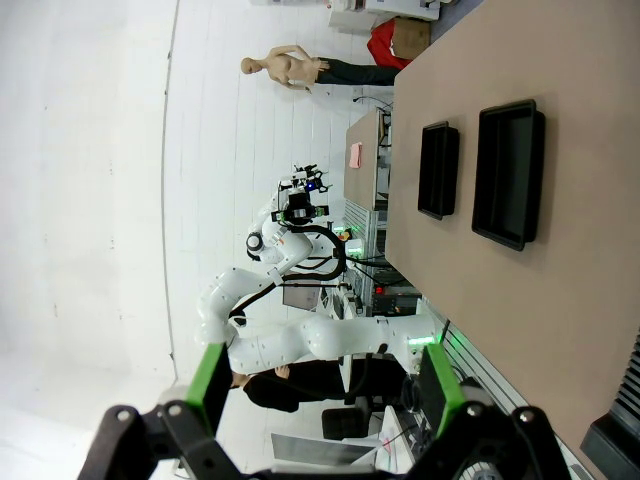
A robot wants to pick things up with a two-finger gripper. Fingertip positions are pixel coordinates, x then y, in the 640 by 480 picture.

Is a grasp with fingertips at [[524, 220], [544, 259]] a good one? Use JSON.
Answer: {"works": true}

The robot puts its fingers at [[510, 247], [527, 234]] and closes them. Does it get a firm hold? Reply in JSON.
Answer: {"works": false, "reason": "slips"}

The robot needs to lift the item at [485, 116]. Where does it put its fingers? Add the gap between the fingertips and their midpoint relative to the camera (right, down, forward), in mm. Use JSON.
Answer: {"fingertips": [[515, 133], [517, 92]], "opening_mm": 60, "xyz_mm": [276, -193, 422]}

